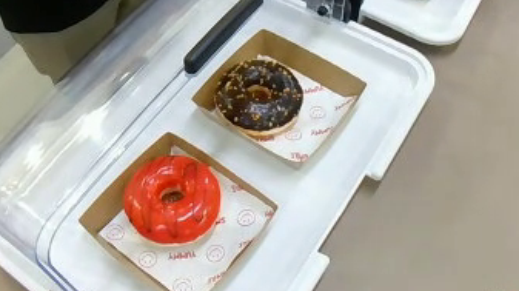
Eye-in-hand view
If I poke the right side of the red glazed donut near column 173, row 193, as seen in the image, does it move closer to the chocolate donut near column 259, row 96?
No
Using pixel coordinates with the origin at the top-left corner, does the red glazed donut near column 173, row 193 have a larger x value than the black handle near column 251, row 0?
No
